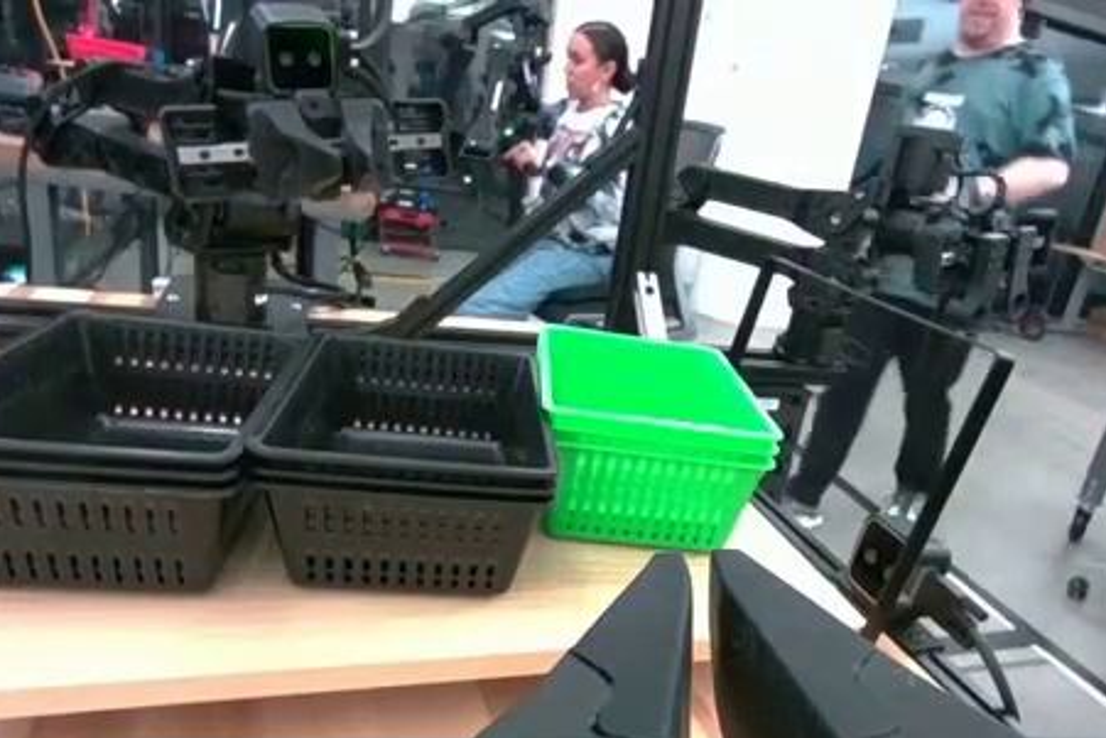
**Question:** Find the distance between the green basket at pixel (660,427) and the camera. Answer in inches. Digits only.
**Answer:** 14.2

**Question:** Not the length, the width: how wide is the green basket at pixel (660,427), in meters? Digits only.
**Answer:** 0.105

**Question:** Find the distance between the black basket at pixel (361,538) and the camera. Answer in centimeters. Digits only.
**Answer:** 32.2

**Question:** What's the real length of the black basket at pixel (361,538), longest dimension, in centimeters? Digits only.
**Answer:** 10.0

